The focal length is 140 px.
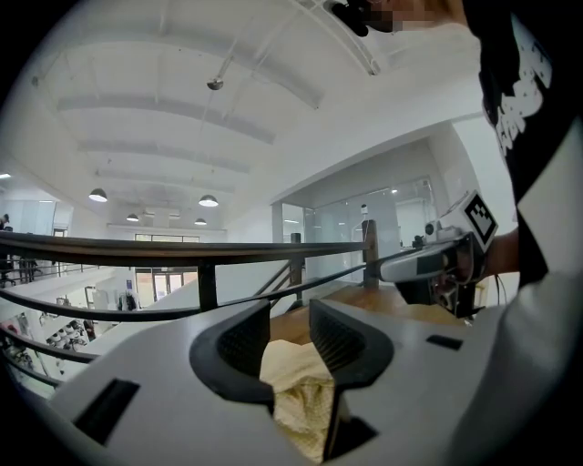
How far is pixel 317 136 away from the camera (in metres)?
2.159

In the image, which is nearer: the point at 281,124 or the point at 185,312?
the point at 185,312

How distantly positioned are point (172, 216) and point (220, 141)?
4169mm

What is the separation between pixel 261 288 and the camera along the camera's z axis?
81.97 inches

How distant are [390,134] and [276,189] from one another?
96.67 inches

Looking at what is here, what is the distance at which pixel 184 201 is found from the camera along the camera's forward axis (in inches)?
210.20

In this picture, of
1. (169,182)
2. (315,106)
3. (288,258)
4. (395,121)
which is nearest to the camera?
(288,258)

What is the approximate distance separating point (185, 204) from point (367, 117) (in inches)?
278.78

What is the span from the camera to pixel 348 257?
3873 mm

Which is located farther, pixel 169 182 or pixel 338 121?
pixel 169 182

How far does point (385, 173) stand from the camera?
292.3cm

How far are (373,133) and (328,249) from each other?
172.5cm

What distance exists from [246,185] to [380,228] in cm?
448.6

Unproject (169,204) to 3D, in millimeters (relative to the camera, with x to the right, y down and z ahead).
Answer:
(-5429, -1289, 4953)

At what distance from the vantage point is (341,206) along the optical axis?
4.149 meters

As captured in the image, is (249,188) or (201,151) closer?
(201,151)

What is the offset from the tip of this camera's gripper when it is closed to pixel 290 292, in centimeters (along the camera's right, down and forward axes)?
(-1.1, 25.2, 55.8)

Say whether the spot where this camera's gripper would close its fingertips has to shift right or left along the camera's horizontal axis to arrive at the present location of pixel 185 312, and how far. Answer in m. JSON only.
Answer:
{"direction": "left", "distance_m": 0.367}

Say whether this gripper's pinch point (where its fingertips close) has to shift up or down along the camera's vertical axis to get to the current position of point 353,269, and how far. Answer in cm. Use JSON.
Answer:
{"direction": "down", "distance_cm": 27.5}

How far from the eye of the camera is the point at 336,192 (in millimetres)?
4010

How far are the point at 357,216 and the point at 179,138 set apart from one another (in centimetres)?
530.8

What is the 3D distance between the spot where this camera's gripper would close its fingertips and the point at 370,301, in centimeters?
65.5

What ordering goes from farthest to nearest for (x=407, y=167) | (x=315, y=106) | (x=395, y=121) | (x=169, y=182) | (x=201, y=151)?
1. (x=169, y=182)
2. (x=201, y=151)
3. (x=407, y=167)
4. (x=315, y=106)
5. (x=395, y=121)

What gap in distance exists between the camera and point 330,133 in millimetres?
1942

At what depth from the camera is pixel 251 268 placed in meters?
2.103

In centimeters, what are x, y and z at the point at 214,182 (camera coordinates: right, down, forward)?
(-295.6, -196.4, 477.5)

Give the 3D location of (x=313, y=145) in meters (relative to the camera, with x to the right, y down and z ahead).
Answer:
(0.418, -1.592, 2.225)
